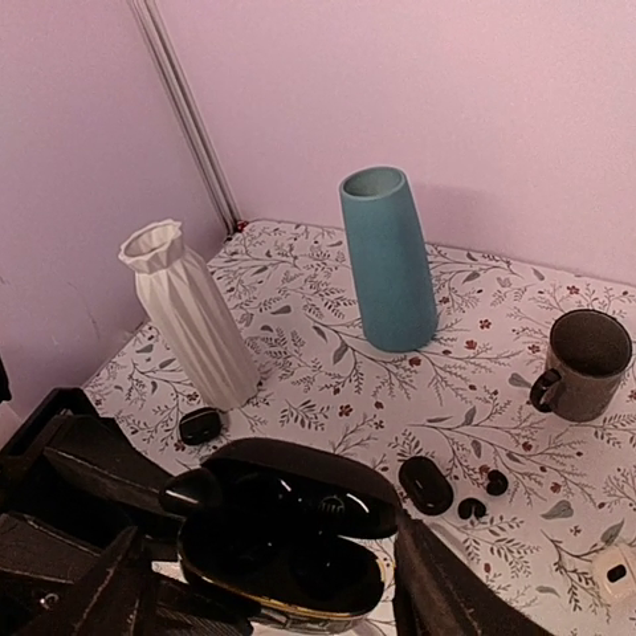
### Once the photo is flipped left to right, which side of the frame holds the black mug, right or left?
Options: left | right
left

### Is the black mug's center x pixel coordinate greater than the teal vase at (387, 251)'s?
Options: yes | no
yes

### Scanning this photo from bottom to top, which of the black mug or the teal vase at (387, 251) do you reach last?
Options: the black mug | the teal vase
the teal vase

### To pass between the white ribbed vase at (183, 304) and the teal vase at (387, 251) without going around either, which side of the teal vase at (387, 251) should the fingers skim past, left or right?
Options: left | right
left

